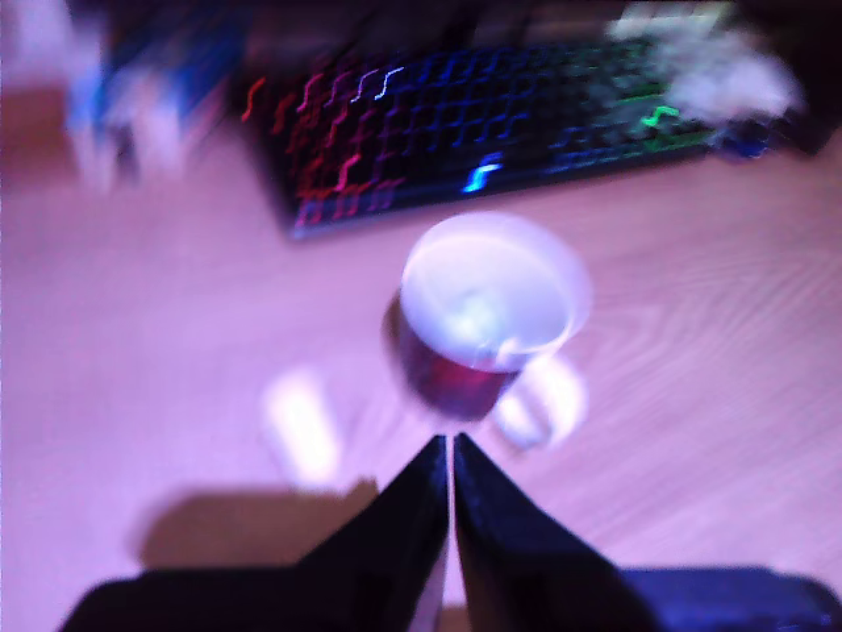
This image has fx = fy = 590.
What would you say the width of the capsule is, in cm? 3.0
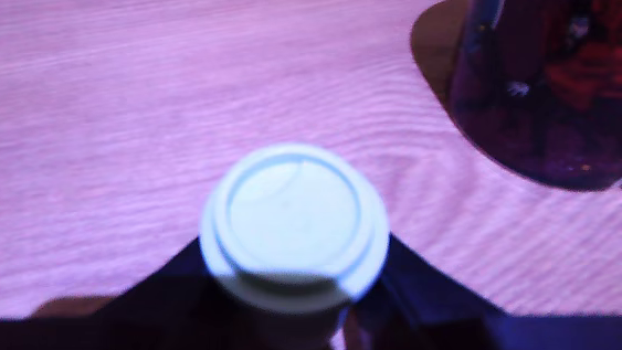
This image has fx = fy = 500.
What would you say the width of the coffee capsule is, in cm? 3.3
